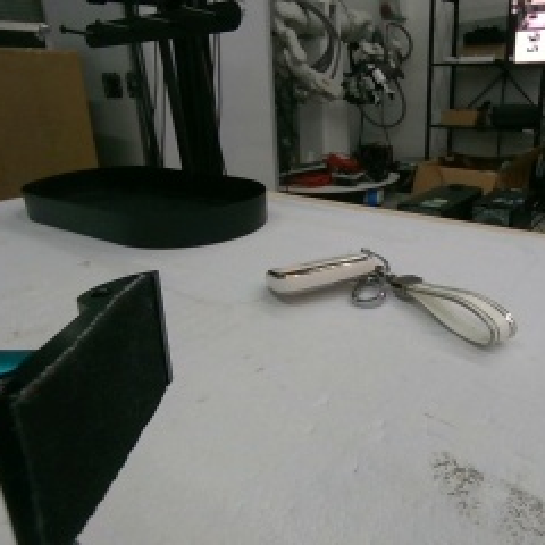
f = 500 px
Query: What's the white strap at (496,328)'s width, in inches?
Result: 1.0 in
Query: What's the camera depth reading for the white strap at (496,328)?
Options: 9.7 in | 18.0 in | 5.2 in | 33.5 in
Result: 9.7 in
